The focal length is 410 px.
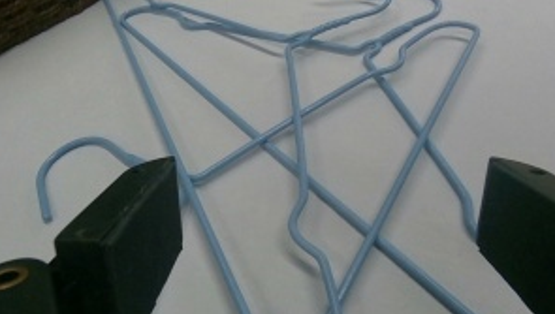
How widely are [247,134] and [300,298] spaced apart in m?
0.110

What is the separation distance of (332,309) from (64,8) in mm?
357

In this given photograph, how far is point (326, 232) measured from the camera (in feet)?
0.658

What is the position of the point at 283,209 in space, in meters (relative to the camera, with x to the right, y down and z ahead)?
(0.003, 0.028, 0.213)

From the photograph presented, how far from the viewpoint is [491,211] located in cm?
9.1

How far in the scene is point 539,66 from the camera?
0.259 m

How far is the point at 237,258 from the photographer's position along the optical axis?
19.8cm

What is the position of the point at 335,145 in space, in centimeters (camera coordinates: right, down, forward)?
(3.4, -0.6, 23.8)

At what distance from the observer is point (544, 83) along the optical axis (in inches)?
9.77

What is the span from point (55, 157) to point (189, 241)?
0.380 feet

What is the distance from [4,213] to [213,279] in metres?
0.136

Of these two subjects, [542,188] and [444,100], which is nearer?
[542,188]

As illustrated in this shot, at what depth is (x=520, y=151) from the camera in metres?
0.217

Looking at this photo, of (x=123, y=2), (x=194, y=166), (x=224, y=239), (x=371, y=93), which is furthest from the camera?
(x=123, y=2)

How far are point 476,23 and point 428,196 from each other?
16.9 centimetres

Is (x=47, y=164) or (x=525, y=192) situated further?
(x=47, y=164)

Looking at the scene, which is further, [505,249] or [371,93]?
[371,93]

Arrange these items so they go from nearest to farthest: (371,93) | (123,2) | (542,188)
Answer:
1. (542,188)
2. (371,93)
3. (123,2)

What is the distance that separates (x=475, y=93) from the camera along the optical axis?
252 mm

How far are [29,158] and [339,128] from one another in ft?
0.646

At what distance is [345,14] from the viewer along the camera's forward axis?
330mm

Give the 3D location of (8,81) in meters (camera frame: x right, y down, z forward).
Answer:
(-0.210, -0.059, 0.325)

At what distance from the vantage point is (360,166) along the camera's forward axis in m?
0.225
